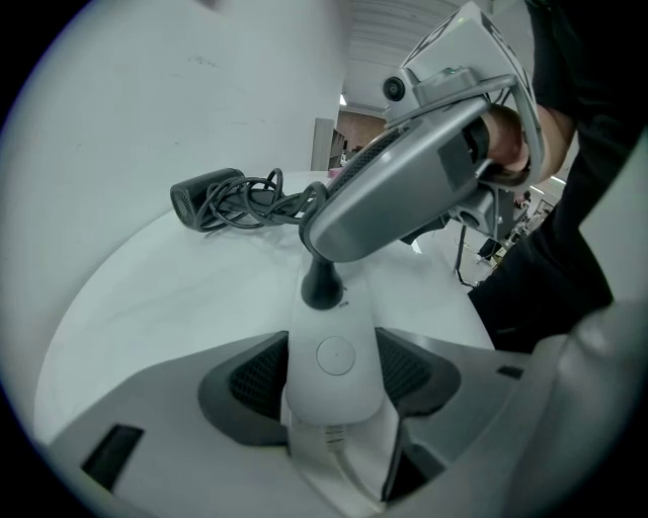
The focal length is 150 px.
1. How far does the white power strip at pixel [334, 349] lie from the point of view of this shot, in cm? Format: JSON
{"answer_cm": 10}
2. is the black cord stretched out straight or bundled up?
bundled up in loops
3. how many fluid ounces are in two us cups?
two us cups is 16 fluid ounces.
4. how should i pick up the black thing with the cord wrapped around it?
grip it by its solid body rather than the cord, and make sure the cord has enough slack so it doesn't get tugged.
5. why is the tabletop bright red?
the tabletop isn't red, it's white.
